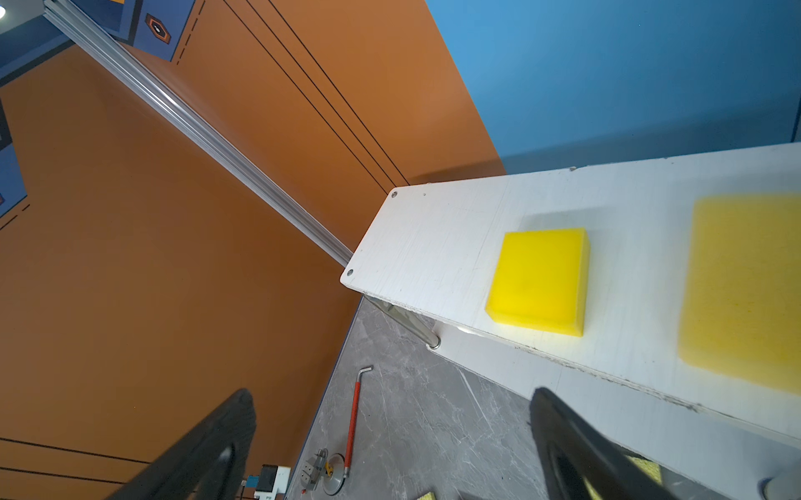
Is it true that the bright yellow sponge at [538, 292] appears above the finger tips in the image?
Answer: yes
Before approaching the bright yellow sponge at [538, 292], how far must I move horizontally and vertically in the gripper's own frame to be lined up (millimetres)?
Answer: 121 millimeters to the right; 51 millimeters down
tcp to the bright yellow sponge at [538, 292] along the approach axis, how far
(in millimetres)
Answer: 132 millimeters
